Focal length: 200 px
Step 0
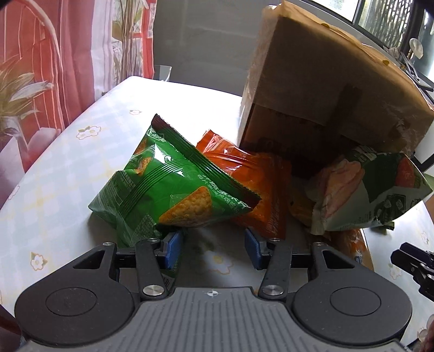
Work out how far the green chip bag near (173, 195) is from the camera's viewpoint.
14.4 cm
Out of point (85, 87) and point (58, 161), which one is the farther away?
point (85, 87)
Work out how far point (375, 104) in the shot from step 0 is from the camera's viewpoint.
18.2 cm
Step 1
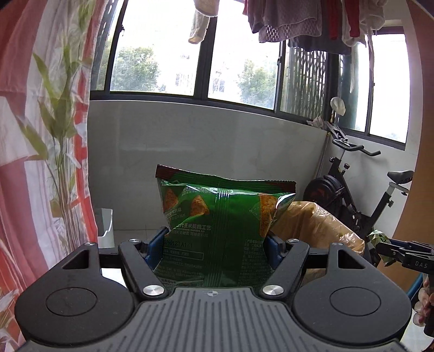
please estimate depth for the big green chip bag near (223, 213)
11.9 cm
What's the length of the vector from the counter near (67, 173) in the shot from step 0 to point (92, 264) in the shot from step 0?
21.6 cm
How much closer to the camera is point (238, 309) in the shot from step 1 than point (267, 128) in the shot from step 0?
20.0 cm
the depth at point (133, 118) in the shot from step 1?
125.2 cm
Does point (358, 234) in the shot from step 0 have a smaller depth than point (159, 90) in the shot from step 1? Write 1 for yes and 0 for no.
1
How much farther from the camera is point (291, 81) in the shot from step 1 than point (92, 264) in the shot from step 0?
169.6 cm
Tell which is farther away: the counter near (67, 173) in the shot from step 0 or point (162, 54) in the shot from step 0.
point (162, 54) in the shot from step 0
